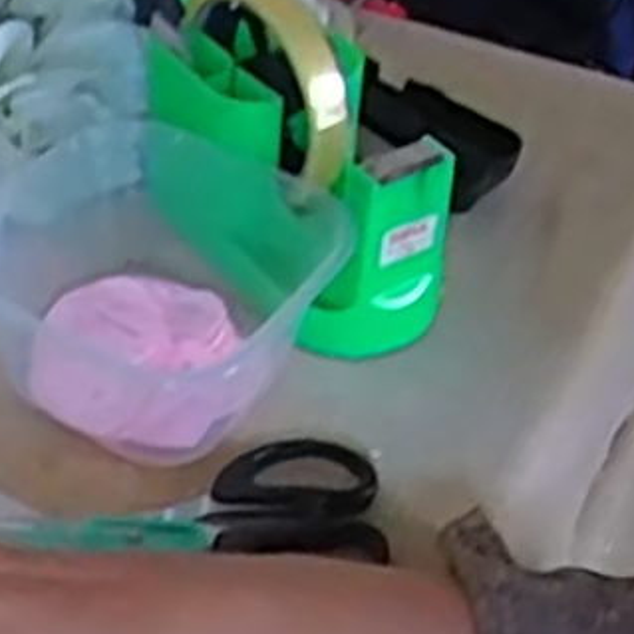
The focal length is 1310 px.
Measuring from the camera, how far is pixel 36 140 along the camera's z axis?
0.528 meters

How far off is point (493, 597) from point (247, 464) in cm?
10.7

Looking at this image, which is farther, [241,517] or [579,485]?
[579,485]

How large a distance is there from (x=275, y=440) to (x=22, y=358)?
0.094 m

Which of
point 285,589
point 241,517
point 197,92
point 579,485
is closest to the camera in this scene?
point 285,589

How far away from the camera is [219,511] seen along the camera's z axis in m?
0.427

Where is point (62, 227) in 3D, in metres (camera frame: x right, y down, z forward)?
(-0.103, -0.036, 0.522)

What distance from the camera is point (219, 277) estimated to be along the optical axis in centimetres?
52.2

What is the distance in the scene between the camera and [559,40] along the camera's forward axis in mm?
1111

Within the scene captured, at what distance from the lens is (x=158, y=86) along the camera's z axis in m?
0.524

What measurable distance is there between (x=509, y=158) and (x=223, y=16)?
142 mm

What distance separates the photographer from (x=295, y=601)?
34.8cm

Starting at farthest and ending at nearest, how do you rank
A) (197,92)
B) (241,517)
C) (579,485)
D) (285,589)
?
(579,485) > (197,92) > (241,517) > (285,589)

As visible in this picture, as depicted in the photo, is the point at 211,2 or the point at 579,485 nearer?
the point at 211,2

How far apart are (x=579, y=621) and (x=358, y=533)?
0.266 feet

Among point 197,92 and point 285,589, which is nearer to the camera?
point 285,589

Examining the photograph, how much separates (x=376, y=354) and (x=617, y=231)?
0.545 feet

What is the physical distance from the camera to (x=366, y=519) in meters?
0.433

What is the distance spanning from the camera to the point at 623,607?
38.3 centimetres

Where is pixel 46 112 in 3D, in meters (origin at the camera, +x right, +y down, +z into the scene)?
(-0.111, -0.084, 0.528)

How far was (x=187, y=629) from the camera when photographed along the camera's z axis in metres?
0.331

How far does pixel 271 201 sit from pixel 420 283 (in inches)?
2.50

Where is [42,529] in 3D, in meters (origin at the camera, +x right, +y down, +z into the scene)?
(-0.088, 0.068, 0.413)
